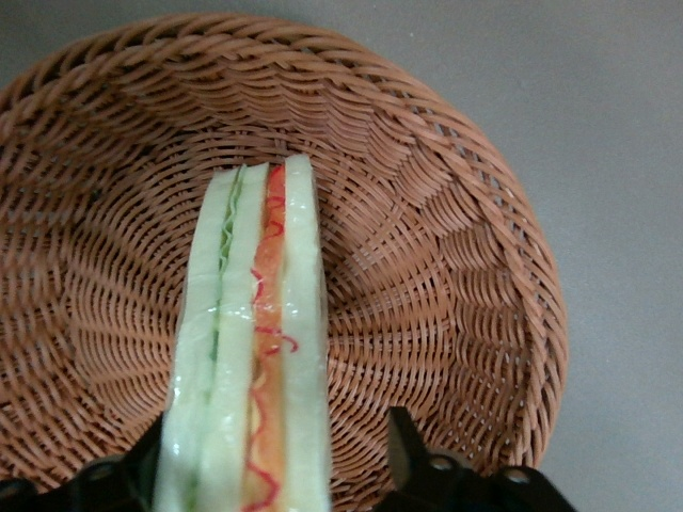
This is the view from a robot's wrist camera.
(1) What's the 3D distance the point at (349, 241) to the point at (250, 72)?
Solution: 8.9 centimetres
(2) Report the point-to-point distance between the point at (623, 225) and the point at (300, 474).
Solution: 20.1 centimetres
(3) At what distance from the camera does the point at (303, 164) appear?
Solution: 18.1 centimetres
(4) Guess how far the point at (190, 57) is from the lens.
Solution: 15.7 centimetres
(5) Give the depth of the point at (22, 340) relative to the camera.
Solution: 21.9 centimetres
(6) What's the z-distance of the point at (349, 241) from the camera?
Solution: 20.8 centimetres
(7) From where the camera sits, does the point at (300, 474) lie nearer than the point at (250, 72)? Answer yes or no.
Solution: yes
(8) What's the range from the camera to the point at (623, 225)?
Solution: 21.4 centimetres
